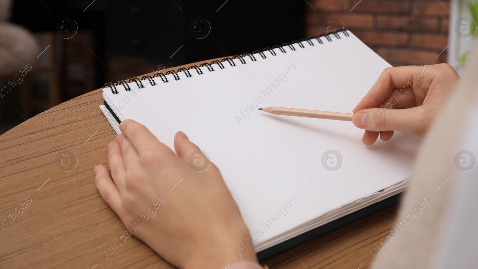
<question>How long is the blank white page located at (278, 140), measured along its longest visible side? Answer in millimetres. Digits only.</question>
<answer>256</answer>
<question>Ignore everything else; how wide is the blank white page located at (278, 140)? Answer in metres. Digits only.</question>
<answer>0.169</answer>
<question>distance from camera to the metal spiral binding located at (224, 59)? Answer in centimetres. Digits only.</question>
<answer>60.3</answer>
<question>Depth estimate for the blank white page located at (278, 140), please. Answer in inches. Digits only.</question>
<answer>19.7</answer>
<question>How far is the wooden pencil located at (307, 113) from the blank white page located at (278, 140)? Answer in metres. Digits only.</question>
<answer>0.035</answer>
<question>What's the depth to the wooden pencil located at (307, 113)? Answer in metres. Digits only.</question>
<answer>0.514</answer>
